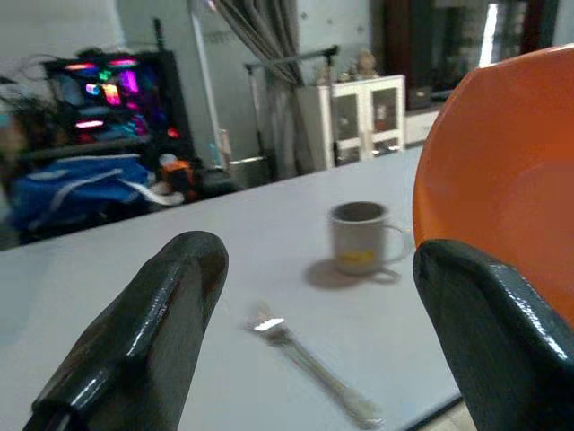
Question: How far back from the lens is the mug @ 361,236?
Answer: 44.5 cm

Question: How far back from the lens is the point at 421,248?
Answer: 9.9 cm

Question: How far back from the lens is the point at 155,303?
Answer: 6.5 cm

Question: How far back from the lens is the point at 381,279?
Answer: 44.5 cm

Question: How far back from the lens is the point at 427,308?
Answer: 10.0 cm

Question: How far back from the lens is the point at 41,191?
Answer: 81.1 cm

